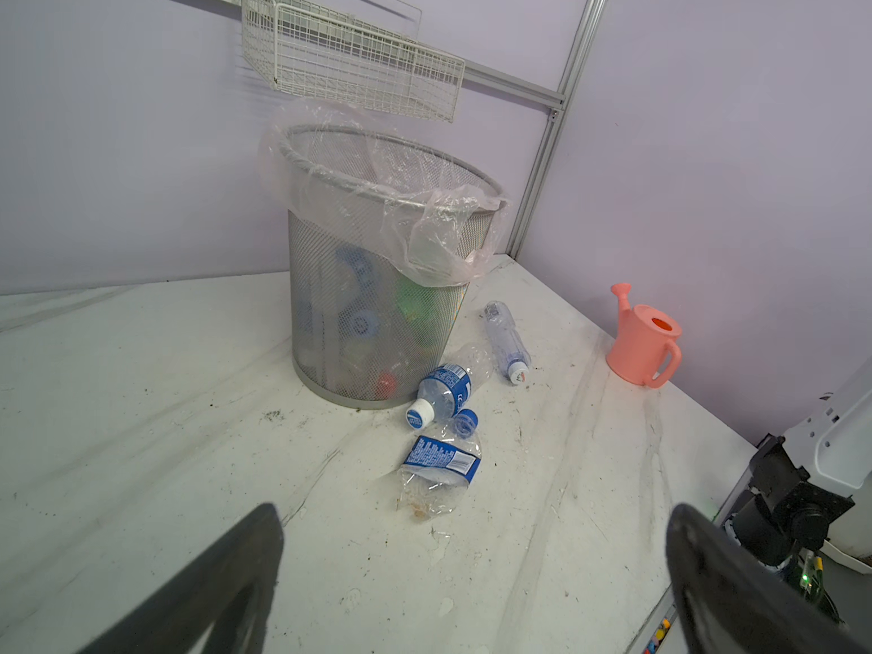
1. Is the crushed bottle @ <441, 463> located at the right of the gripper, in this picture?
No
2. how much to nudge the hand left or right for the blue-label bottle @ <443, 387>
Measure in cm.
Close to 3.9cm left.
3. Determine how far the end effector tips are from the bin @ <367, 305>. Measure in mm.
That's about 355mm.
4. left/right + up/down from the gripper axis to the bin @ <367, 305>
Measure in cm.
It's 11.7cm left and 9.8cm down in the gripper's frame.
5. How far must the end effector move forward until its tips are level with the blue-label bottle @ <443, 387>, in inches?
13.5in ahead.
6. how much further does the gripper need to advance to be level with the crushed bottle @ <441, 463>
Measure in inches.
Around 10.2in forward.
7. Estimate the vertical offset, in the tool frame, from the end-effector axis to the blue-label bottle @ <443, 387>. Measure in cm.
Move 22.1cm down.
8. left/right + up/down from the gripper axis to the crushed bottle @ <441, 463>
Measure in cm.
You'd move 3.9cm left and 25.9cm down.
